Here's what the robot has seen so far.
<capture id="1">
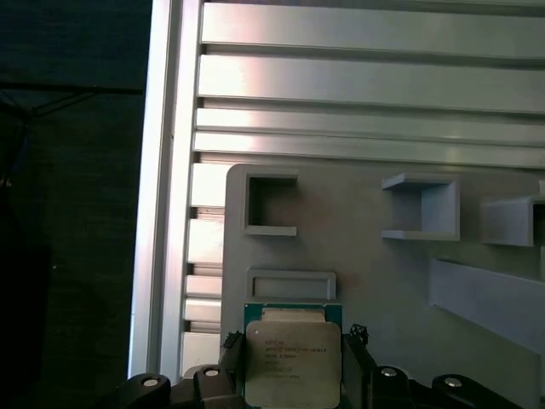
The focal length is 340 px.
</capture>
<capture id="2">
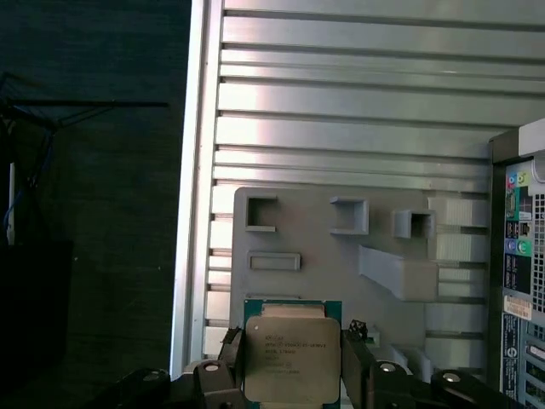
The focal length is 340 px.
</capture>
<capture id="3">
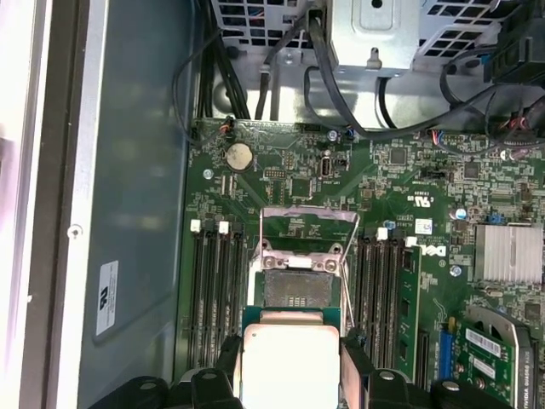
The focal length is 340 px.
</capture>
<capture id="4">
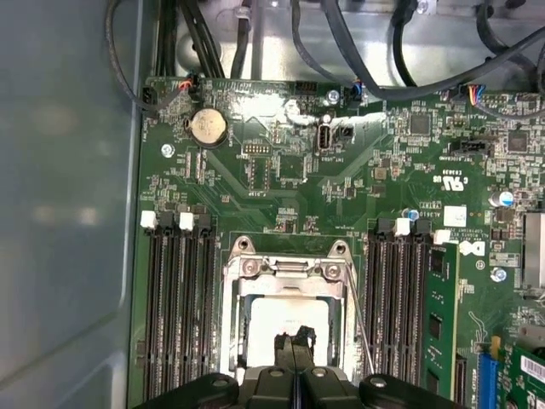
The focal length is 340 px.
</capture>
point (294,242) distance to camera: 19.7 cm.
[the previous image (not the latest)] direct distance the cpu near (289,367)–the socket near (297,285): 10.9 cm.
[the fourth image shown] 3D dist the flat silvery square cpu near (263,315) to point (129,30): 17.3 cm.
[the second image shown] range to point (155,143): 123.4 cm.
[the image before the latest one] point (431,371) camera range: 25.6 cm.
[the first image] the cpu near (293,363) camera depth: 15.0 cm.
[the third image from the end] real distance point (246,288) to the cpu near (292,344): 22.7 cm.
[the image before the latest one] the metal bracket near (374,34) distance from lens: 18.2 cm.
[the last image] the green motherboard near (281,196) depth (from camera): 19.8 cm.
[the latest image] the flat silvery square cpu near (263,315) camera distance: 18.7 cm.
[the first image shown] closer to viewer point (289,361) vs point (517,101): Point (289,361).
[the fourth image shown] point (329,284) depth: 19.0 cm.
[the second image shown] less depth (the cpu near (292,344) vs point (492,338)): The cpu near (292,344).
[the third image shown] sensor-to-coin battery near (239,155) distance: 25.7 cm.
